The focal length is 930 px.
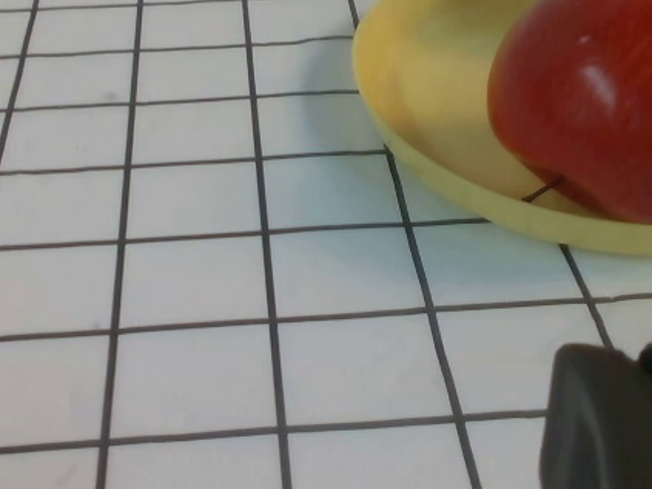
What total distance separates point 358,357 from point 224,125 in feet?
0.388

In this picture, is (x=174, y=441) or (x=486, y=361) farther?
(x=486, y=361)

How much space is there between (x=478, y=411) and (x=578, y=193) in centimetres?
7.5

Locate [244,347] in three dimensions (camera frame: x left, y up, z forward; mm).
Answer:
(23, -30, 267)

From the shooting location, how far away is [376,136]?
0.337 meters

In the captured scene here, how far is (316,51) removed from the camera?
378mm

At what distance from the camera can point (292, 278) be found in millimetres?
287

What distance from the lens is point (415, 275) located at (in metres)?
0.288

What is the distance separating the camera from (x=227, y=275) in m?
0.288

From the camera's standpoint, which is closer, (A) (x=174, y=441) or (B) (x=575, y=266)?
(A) (x=174, y=441)

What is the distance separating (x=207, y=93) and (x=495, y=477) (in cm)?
18.8

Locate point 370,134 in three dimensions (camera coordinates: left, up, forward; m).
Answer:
(-0.016, 0.040, 0.338)

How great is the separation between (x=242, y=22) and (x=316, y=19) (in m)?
0.032

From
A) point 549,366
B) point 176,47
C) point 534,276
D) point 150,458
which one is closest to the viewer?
point 150,458

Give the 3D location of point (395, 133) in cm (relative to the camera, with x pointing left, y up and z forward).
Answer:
(-2.3, 3.7, 31.2)

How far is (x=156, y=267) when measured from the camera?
29.0cm

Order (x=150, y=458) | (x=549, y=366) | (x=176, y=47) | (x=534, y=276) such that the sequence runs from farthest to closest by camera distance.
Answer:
(x=176, y=47) → (x=534, y=276) → (x=549, y=366) → (x=150, y=458)

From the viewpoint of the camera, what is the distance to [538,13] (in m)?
0.274

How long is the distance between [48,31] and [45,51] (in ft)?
0.053

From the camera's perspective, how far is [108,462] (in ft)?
0.787

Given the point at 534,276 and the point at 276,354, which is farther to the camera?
the point at 534,276

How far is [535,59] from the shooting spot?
0.268 metres

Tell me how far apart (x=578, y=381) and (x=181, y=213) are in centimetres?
21.9
